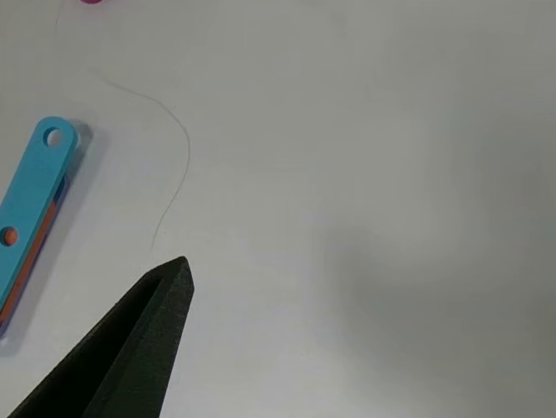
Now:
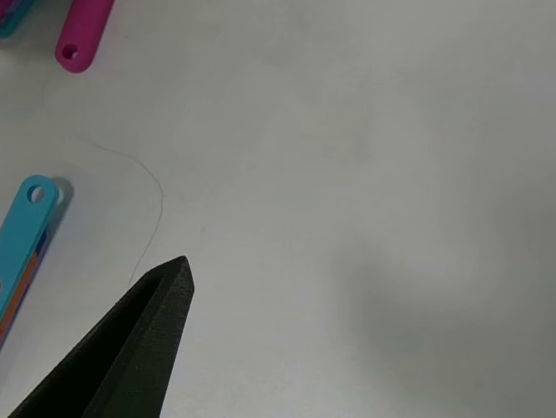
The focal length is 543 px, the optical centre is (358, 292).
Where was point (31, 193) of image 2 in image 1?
[48, 136]
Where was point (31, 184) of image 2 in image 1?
[46, 126]
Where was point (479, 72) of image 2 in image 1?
[532, 16]
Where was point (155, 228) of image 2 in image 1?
[182, 177]
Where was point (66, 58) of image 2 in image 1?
out of view
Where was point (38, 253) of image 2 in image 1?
[55, 201]
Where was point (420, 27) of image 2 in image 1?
out of view
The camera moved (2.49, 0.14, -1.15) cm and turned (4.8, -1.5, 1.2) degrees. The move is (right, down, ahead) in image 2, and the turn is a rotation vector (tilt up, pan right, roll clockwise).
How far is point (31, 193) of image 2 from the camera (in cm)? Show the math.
In image 1: (48, 136)
Lens distortion: small
With the camera's turn undone = (48, 136) rotated by (-4.8, 1.5, -1.2) degrees = (70, 192)
Disparity in x = 70 - 31 = 39 px
Pixels from centre = 70 - 358 = -288 px
Depth = (focal length * move right - pixels from centre * move ahead) / disparity = (543 * 2.49 - (-288) * (-1.15)) / 39 = (1352.07 - 331.2) / 39 = 1020.87 / 39 = 26.2 cm
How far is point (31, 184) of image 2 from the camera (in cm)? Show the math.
In image 1: (46, 126)
Lens distortion: small
With the camera's turn undone = (46, 126) rotated by (-4.8, 1.5, -1.2) degrees = (68, 183)
Disparity in x = 68 - 31 = 37 px
Pixels from centre = 68 - 358 = -290 px
Depth = (focal length * move right - pixels from centre * move ahead) / disparity = (543 * 2.49 - (-290) * (-1.15)) / 37 = (1352.07 - 333.5) / 37 = 1018.57 / 37 = 27.5 cm
